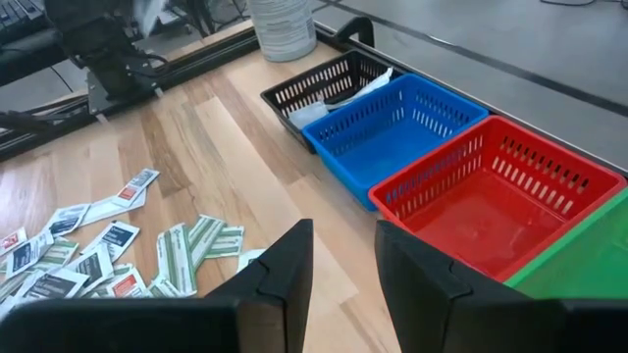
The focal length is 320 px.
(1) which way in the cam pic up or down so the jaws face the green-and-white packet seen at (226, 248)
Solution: down
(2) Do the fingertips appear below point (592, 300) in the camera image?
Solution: nope
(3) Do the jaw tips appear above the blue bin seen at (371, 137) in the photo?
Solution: nope
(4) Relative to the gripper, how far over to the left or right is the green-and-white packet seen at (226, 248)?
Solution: 0.101 m left
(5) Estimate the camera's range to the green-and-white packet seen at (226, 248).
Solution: 0.322 m
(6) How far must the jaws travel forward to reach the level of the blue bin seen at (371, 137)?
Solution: 0.282 m
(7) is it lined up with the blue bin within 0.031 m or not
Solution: nope
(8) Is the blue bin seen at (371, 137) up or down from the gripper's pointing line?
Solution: down
